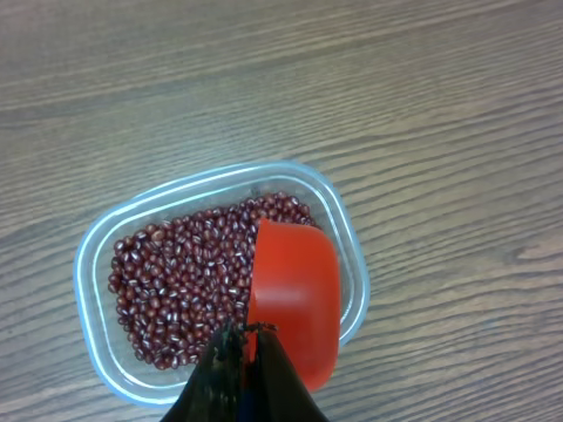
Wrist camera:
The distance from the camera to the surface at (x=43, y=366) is 256 mm.
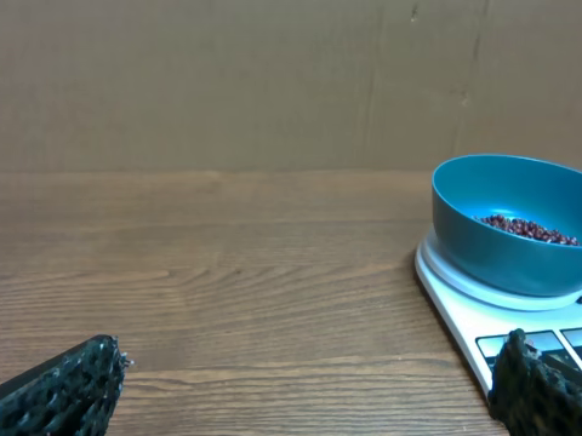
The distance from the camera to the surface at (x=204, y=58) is 536 mm.
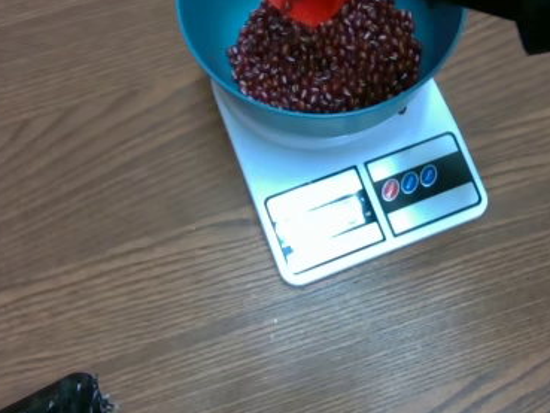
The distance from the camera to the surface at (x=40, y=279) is 352 mm.
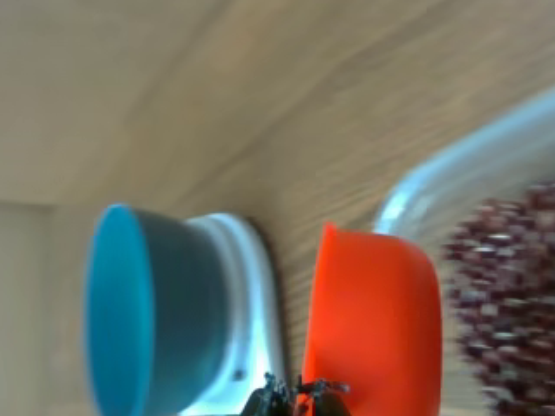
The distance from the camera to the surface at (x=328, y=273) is 126 mm.
